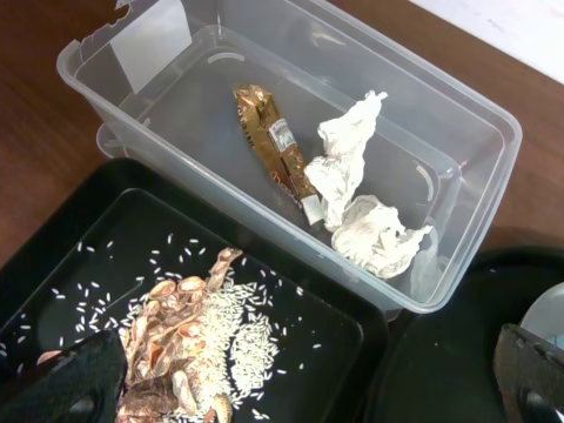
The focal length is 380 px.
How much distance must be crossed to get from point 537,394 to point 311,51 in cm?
36.6

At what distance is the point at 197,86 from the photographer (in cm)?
40.2

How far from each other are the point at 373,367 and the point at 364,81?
262mm

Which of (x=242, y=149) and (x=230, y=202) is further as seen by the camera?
(x=242, y=149)

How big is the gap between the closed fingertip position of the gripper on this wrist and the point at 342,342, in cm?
24.2

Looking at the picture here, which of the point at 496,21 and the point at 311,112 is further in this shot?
the point at 496,21

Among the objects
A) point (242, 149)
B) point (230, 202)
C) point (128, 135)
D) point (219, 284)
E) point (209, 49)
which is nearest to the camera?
point (230, 202)

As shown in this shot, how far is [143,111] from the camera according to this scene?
382mm

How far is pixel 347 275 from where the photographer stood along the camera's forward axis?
26.6cm

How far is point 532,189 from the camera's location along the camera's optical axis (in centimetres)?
39.4

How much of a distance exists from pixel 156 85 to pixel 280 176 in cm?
15.3

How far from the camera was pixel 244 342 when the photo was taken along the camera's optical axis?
314mm

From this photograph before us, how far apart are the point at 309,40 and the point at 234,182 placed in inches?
6.17

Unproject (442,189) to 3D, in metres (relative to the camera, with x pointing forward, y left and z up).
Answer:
(0.376, -0.163, 0.022)

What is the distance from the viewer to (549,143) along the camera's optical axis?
1.373 ft

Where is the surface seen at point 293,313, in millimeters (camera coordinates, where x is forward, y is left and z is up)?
(326, -10, -87)

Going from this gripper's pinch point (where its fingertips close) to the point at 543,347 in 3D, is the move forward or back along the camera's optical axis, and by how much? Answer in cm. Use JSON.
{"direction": "back", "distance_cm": 2.1}

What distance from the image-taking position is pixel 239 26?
414 millimetres

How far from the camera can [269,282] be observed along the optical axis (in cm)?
33.3

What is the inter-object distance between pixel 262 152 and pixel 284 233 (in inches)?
4.75

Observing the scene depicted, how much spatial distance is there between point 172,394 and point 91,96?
0.719 feet

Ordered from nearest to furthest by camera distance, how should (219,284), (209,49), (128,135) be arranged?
(128,135), (219,284), (209,49)

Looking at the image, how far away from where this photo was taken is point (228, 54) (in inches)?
16.60

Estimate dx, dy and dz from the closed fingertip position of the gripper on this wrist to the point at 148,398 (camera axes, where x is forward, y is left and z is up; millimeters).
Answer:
(179, 100, -98)

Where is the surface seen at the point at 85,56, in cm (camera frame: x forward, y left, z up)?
(28.9, 14.3, 11.3)

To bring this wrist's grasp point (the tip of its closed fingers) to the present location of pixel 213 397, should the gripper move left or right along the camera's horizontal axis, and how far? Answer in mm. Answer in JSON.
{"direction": "left", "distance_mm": 59}

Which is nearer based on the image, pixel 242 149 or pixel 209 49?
pixel 242 149
